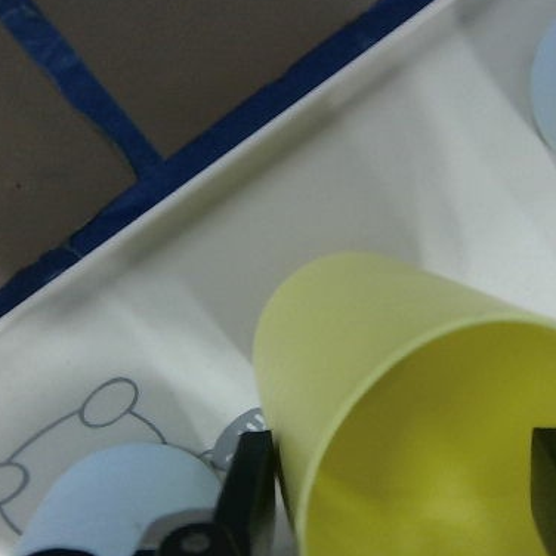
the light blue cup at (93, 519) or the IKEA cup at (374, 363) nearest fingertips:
the IKEA cup
